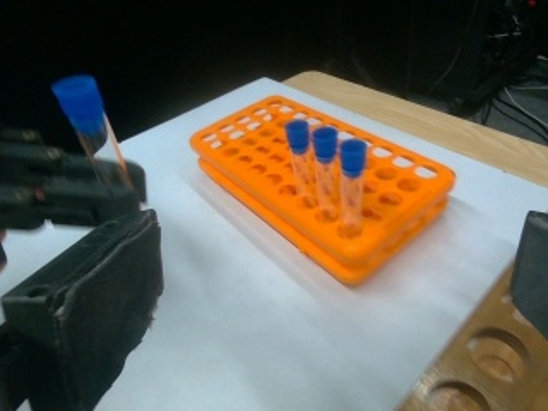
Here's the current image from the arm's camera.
d_depth(point [235, 307], point [425, 358]) - 56 millimeters
camera-to-point [208, 331] distance - 274 millimeters
point [170, 19] z-depth - 1044 millimeters
